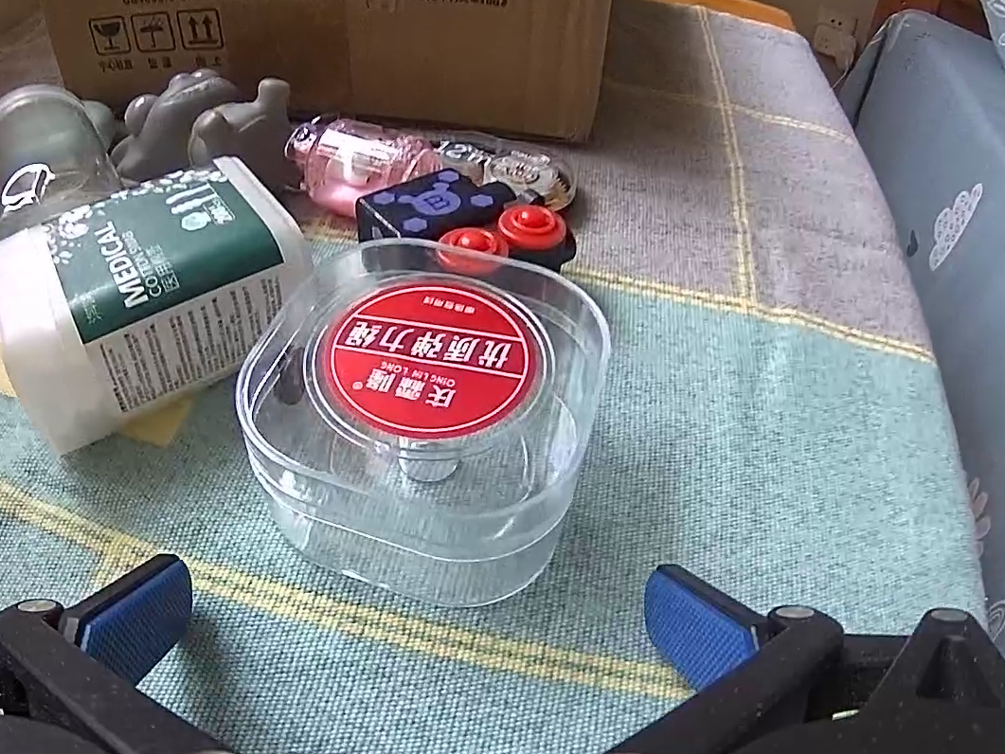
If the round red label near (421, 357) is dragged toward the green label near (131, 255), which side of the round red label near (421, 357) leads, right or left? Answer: Left.
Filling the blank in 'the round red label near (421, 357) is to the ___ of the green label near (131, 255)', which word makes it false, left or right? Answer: Left.
